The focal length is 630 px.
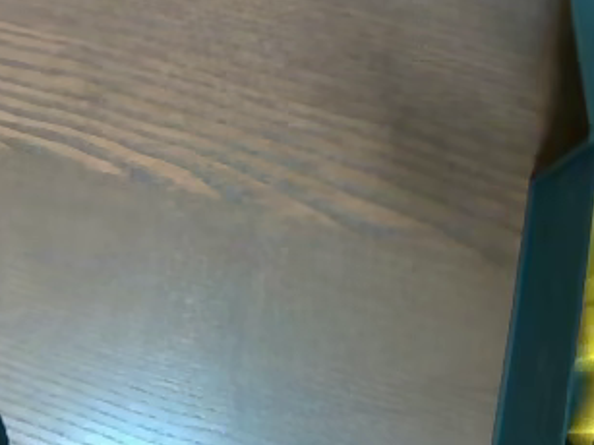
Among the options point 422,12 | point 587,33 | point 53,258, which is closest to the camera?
point 587,33

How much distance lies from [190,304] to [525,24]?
10.86 inches

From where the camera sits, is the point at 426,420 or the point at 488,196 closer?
the point at 426,420

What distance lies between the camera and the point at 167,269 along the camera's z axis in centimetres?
37.7

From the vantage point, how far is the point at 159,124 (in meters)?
0.39

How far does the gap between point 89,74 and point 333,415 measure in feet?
0.85

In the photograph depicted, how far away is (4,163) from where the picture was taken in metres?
0.39

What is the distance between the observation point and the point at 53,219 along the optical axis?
1.256 ft

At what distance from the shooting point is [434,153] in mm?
389

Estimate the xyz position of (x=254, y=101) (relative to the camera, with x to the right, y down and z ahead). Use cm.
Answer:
(-2.7, -7.6, 39.6)

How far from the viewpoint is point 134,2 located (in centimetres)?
40.9

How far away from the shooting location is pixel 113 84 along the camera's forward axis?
39.8 cm

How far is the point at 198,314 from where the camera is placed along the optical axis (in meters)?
0.37

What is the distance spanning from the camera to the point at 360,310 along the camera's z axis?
37.2 cm

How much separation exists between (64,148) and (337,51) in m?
0.18

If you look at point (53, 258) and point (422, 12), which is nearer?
point (53, 258)

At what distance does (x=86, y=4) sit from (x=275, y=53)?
12.9cm

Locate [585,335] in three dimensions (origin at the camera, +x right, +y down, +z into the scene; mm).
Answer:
(143, 56, 312)

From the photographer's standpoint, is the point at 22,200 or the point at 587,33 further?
the point at 22,200

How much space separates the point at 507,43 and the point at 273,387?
0.26 meters

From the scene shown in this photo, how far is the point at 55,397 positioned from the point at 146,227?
0.11 m

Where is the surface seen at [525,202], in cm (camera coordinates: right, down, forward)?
(13.9, -1.2, 38.3)

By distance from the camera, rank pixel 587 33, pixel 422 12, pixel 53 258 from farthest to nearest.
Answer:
1. pixel 422 12
2. pixel 53 258
3. pixel 587 33
